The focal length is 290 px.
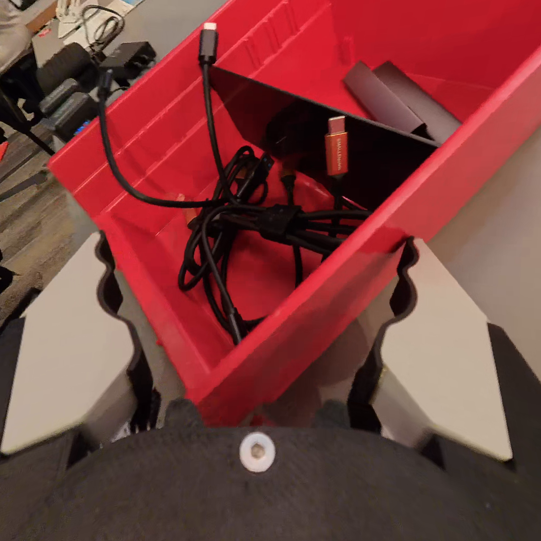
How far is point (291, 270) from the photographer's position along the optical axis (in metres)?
0.204

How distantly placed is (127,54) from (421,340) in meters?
0.663

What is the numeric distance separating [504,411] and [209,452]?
0.060 metres

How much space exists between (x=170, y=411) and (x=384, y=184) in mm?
158

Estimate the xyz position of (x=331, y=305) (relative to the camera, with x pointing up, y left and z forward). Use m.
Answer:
(-0.014, -0.025, 0.125)

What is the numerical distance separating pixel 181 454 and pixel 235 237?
0.188 metres

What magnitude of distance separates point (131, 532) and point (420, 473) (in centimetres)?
4.5

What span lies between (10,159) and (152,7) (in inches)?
107.51

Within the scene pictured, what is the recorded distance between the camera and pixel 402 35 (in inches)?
8.80

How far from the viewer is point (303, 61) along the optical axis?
0.261 m

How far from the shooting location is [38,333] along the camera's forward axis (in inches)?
2.88

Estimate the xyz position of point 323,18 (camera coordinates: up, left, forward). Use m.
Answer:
(0.228, -0.047, 0.249)

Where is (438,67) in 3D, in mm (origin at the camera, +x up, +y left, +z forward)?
(159, -130, 223)

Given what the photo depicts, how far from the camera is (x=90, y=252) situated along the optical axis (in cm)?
10.2

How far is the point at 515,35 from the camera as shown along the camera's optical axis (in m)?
0.180

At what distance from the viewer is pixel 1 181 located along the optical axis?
226.1 cm

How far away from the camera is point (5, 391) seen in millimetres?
61

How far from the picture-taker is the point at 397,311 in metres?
0.105
